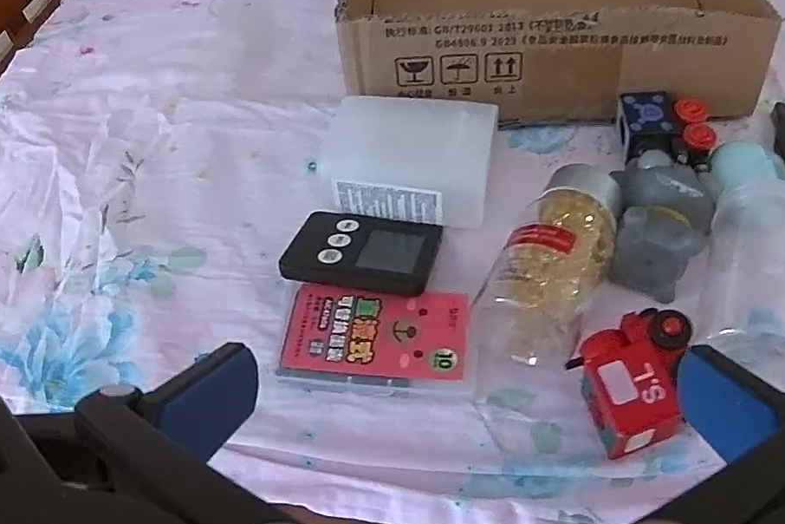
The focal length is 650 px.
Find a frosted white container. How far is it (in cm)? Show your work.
Pixel: (401, 160)
Opposite edges: (322, 146), (489, 168)
Size in the image = √((489 − 322)² + (168 − 146)²) = 168 px
True size ≈ 8.3 cm
Distance from the camera = focal length × true size / size in the image = 650 × 8.3 / 168 = 32.1 cm
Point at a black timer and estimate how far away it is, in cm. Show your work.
Pixel: (339, 250)
Opposite edges: (290, 243), (434, 262)
Size in the image = √((434 − 290)² + (262 − 243)²) = 145 px
True size ≈ 6.9 cm
Distance from the camera = focal length × true size / size in the image = 650 × 6.9 / 145 = 30.9 cm
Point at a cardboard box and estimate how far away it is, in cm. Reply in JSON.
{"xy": [493, 19], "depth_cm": 32.3}
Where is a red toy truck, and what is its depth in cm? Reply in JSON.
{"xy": [628, 363], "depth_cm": 24.3}
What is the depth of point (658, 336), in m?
0.25
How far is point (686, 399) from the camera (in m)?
0.13
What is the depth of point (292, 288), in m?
0.30
